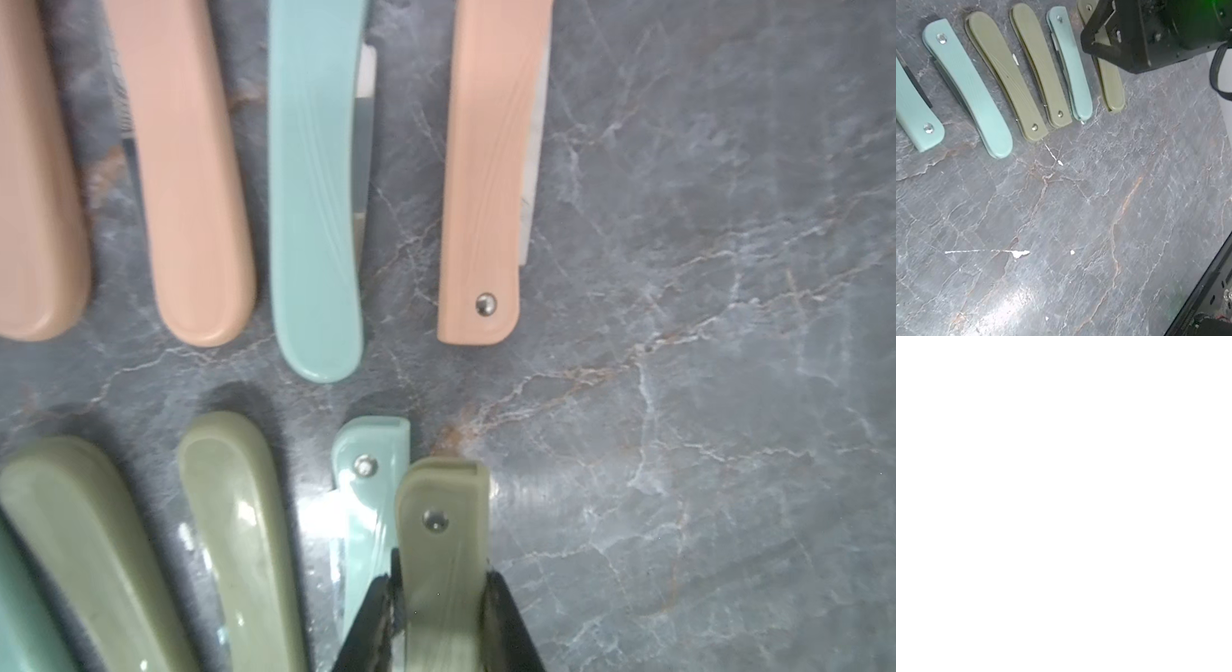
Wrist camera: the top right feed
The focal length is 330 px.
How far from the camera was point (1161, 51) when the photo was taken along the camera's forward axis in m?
0.237

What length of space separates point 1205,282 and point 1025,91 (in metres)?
0.343

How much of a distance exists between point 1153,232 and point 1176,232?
49mm

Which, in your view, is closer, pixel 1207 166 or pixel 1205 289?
pixel 1205 289

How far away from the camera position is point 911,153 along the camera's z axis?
22.6cm

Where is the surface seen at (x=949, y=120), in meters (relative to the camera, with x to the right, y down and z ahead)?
(-0.081, -0.031, 0.244)

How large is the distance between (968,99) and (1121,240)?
0.198 metres

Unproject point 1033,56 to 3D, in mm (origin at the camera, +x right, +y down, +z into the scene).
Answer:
(-24, -86, 285)

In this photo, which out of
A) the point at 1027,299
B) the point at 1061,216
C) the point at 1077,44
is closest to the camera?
the point at 1027,299

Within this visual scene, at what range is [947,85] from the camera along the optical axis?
0.805 feet

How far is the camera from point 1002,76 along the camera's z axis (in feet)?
0.871

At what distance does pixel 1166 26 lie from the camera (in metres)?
0.233

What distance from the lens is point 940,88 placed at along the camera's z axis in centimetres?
24.2

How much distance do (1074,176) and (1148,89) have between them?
0.515 feet

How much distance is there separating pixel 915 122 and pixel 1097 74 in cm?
18.8

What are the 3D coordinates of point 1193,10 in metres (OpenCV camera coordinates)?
(0.084, -0.094, 0.215)

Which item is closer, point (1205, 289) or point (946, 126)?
point (946, 126)

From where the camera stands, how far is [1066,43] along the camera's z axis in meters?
0.309

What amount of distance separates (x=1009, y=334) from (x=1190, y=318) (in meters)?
0.249

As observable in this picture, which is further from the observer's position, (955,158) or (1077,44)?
(1077,44)

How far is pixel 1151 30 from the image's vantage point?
0.234 m

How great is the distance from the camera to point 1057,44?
1.006 ft

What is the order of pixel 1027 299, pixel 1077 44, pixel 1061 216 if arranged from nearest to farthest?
pixel 1027 299, pixel 1061 216, pixel 1077 44
